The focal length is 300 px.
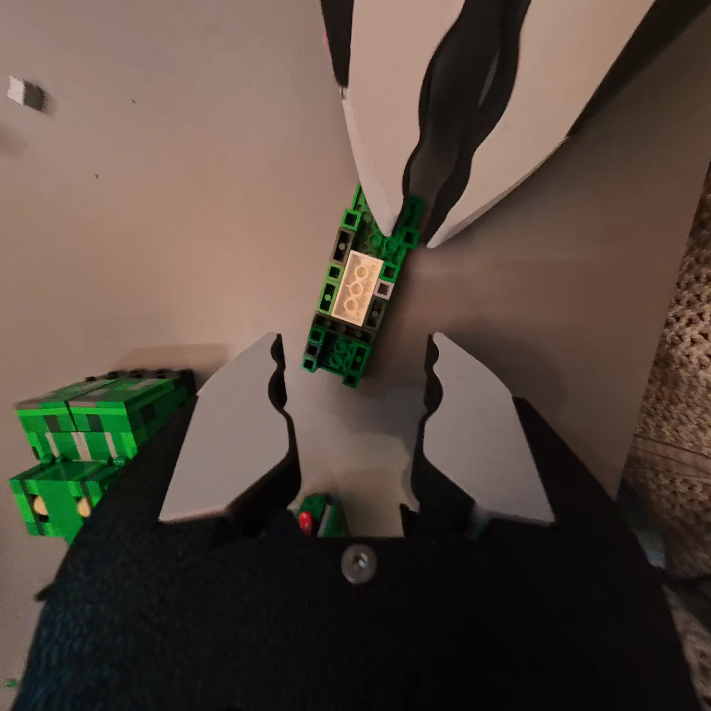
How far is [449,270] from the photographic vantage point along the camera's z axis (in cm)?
14.9

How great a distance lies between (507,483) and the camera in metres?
0.066

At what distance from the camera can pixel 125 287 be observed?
0.593ft

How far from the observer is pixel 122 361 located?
0.638ft

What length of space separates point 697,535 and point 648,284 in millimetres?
154

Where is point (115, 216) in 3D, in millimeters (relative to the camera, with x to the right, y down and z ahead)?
(-137, -80, 171)

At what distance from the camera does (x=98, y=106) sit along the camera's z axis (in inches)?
6.18

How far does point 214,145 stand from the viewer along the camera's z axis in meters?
0.153

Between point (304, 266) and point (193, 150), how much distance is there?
0.268ft

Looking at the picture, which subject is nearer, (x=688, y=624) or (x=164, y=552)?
(x=164, y=552)

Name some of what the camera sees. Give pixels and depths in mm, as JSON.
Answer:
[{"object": "large green lego block build", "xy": [77, 442], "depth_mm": 152}, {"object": "small grey brick", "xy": [27, 94], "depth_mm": 155}, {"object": "white brick", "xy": [356, 289], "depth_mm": 144}, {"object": "grey table", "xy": [173, 231], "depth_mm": 167}, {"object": "flat green lego panel", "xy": [346, 346], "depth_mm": 153}]

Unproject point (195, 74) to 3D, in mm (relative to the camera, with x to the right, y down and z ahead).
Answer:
(-78, -137, 146)

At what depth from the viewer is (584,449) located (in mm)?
159

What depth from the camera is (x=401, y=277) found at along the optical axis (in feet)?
0.504

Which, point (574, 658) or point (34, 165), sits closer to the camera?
point (574, 658)

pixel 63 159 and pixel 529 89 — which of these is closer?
pixel 529 89

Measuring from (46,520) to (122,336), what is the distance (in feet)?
0.339

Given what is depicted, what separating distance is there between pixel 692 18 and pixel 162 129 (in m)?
0.200
